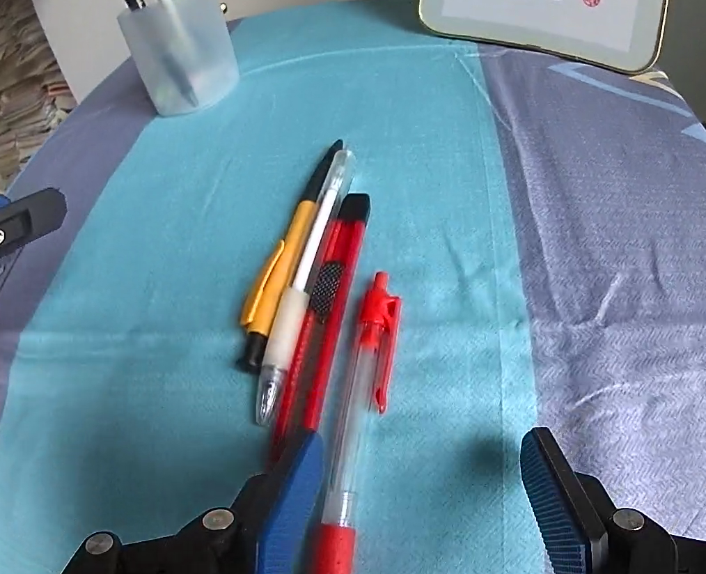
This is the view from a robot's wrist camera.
Q1. What's the z-distance of the spot at (126,272) from the camera?
1. 28 cm
2. 55 cm
3. 20 cm
4. 39 cm
A1. 3.

Q2. Determine whether the cup seen at (179,51) is positioned at a distance of less than 40 cm from the camera.
1. Yes
2. No
A2. 1.

Q3. What is the direct line distance between the cup seen at (179,51) and the spot at (126,272)?
1. 16 cm
2. 29 cm
A3. 1.

Q4. what is distance between the spot at (617,283) and the spot at (503,161)
1. 18 cm
2. 9 cm
A4. 2.

Q5. Need depth of the spot at (478,191) from the camera.
1. 123 cm
2. 19 cm
3. 35 cm
4. 66 cm
A5. 2.

Q6. how far the spot at (417,233) from the spot at (530,219)
1. 3 cm
2. 5 cm
A6. 2.

Q7. Let me know the depth of the spot at (232,492).
1. 3 cm
2. 5 cm
3. 8 cm
4. 13 cm
A7. 4.

